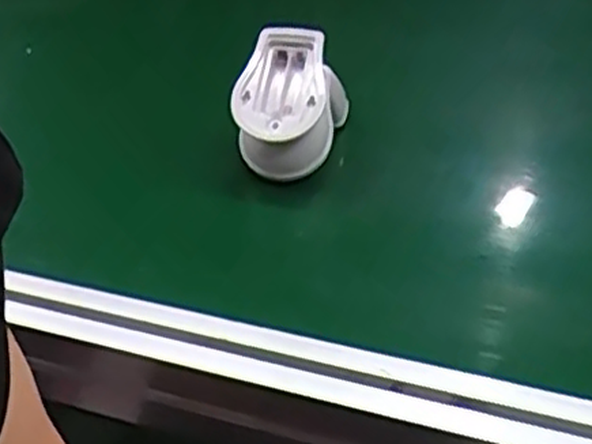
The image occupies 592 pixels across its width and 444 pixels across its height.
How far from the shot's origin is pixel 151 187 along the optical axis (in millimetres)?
1073

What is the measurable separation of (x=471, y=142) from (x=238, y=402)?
21.82 inches

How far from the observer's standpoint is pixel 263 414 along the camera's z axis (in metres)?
0.425

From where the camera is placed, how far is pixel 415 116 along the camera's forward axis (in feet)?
3.151

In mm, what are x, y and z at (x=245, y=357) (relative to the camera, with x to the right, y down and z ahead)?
(-26, 70, 422)

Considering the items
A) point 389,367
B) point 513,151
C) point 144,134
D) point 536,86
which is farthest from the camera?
point 144,134

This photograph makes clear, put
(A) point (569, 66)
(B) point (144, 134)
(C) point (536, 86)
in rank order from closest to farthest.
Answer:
1. (A) point (569, 66)
2. (C) point (536, 86)
3. (B) point (144, 134)

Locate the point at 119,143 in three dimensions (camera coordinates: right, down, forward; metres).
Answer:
(-0.235, -0.104, 1.075)

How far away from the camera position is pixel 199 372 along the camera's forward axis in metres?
0.422

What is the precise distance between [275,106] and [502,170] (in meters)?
0.413

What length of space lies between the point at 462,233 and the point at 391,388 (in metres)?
0.673

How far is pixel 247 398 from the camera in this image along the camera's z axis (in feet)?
1.383

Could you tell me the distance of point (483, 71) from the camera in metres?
0.809

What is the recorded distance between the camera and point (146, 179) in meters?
1.089

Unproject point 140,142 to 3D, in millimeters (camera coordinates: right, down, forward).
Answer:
(-199, -102, 1043)

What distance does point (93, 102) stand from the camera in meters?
1.091

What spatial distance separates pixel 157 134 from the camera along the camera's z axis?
1.068m

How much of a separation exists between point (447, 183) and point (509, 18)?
0.290 metres

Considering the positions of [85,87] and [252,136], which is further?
[85,87]

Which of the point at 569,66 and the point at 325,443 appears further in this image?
the point at 569,66

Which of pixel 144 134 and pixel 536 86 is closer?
pixel 536 86

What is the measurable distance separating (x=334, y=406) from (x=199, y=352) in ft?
0.255

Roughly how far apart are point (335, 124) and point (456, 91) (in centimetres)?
33.2
